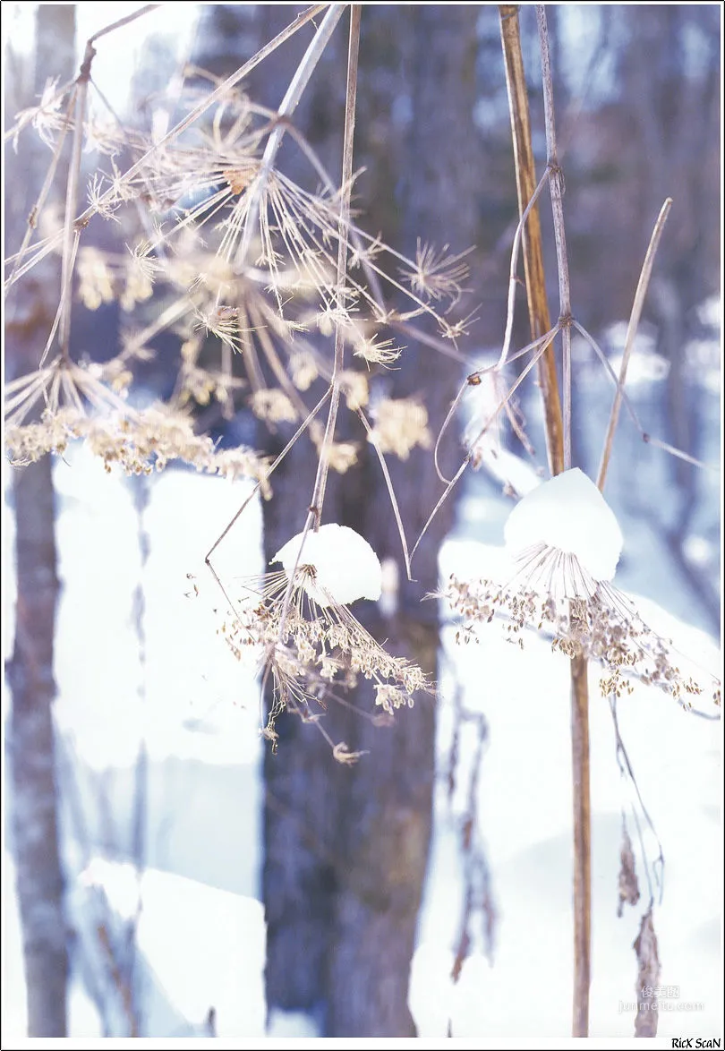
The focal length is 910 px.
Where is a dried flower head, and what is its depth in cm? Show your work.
Pixel: (580, 633)
Edges: (447, 585), (719, 683)
Apparent size = sqrt((719 - 447)^2 + (683 - 585)^2) = 289 px
True size ≈ 10.9 cm
Depth = focal length * true size / apparent size = 910 * 10.9 / 289 = 34.3 cm
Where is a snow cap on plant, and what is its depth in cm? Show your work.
Pixel: (564, 536)
Edges: (550, 478), (580, 597)
Apparent size = sqrt((580 - 550)^2 + (597 - 478)^2) = 123 px
True size ≈ 4.3 cm
Depth = focal length * true size / apparent size = 910 * 4.3 / 123 = 31.8 cm
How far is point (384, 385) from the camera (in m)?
0.49
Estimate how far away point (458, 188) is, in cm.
48.2
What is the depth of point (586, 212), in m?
0.48
